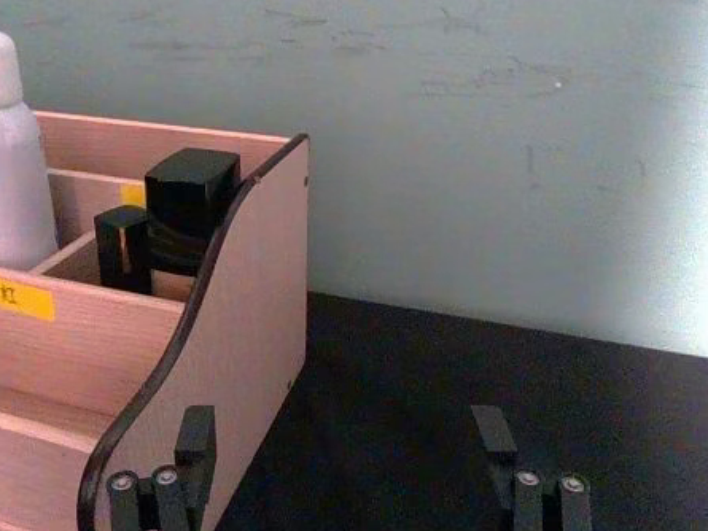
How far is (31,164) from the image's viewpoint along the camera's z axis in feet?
0.822

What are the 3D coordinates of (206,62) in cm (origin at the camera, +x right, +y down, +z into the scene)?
(-9.7, -13.3, 39.9)

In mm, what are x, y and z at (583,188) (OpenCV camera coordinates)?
(137, -47, 383)

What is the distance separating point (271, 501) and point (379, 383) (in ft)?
0.323

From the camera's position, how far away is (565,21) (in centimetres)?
34.3

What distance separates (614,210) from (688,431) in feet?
0.422

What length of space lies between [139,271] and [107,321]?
0.092ft

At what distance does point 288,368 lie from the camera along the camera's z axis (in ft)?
1.112

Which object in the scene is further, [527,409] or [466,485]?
[527,409]

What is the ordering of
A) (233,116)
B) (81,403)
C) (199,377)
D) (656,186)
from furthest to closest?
1. (233,116)
2. (656,186)
3. (81,403)
4. (199,377)

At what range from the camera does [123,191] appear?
10.99 inches

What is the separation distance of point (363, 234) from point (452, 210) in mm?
63

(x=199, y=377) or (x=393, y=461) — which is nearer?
(x=199, y=377)

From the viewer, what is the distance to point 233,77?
40.0cm

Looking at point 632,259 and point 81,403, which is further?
point 632,259

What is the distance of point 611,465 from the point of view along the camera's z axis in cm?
31.3

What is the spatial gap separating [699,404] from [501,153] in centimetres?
17.6

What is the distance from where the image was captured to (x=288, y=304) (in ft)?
1.054

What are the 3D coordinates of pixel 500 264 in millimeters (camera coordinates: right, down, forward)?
(95, -1, 418)

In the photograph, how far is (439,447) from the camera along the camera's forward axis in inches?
12.39

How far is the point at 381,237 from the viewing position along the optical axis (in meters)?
0.429

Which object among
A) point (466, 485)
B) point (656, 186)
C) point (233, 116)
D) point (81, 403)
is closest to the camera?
point (81, 403)

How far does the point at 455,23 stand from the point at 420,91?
0.144 feet
